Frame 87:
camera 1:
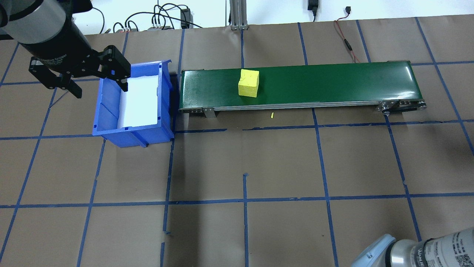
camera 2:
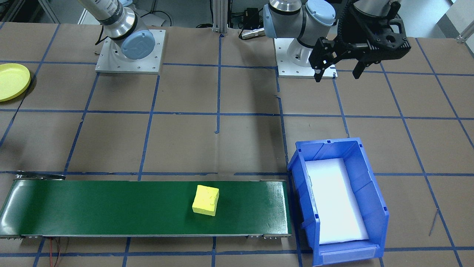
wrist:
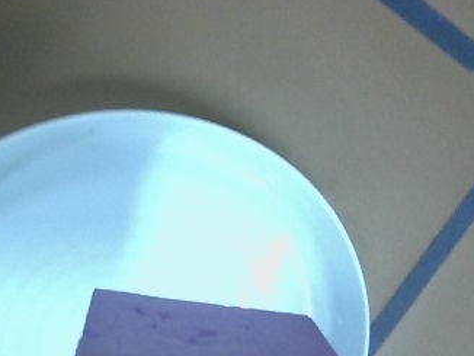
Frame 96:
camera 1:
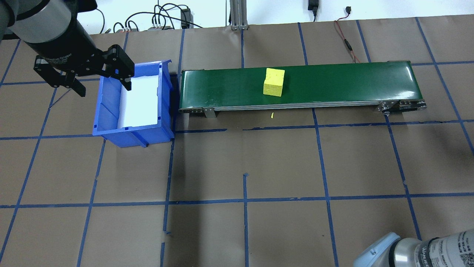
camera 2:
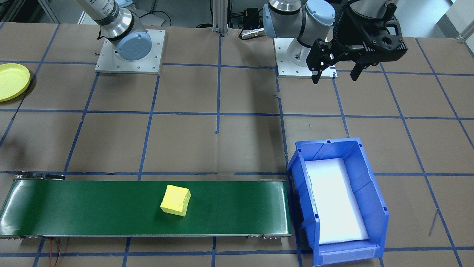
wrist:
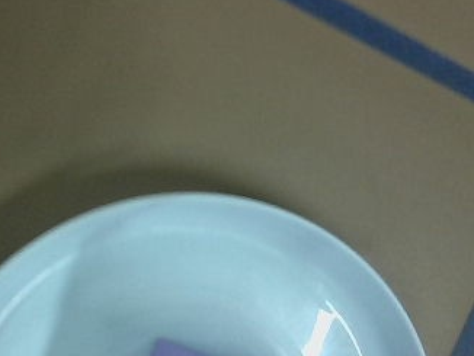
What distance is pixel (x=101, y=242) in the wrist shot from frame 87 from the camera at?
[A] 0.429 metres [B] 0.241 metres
B

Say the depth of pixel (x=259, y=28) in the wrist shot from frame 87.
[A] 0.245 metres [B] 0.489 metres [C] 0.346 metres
A

